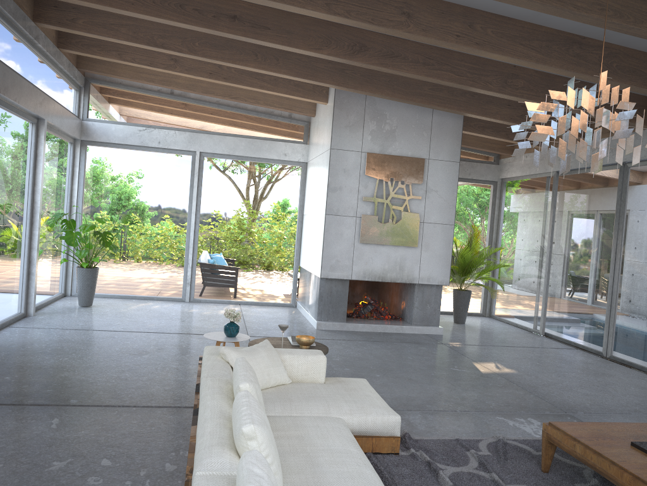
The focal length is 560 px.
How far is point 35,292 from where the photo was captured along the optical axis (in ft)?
25.2

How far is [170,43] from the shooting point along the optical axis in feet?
23.6

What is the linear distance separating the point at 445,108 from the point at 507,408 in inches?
173

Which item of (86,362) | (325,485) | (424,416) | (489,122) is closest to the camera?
(325,485)

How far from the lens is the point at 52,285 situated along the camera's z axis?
29.4ft

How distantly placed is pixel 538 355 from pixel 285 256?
4720 mm

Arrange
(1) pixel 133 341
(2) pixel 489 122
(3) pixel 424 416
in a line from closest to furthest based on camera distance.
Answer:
(3) pixel 424 416 → (1) pixel 133 341 → (2) pixel 489 122

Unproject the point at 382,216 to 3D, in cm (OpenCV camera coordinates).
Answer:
(89, -39, 841)

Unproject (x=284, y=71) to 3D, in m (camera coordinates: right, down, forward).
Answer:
(-0.52, -2.29, 7.47)

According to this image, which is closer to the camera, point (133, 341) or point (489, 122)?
point (133, 341)

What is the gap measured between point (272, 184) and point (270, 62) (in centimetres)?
313

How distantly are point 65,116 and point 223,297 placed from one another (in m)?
3.96

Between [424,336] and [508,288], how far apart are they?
2.87m

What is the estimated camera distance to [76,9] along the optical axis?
22.8 ft

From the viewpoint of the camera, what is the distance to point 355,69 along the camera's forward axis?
7649 mm

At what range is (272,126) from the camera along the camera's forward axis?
402 inches

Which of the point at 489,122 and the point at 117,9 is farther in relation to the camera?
the point at 489,122

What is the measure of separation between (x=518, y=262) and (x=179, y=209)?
621cm

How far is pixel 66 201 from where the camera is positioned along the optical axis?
30.8 ft

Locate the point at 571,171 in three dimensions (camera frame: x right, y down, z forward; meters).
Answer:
(3.99, -1.15, 9.00)

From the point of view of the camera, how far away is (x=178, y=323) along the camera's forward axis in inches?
313

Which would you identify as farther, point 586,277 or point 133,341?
point 586,277

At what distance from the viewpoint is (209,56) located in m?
7.28
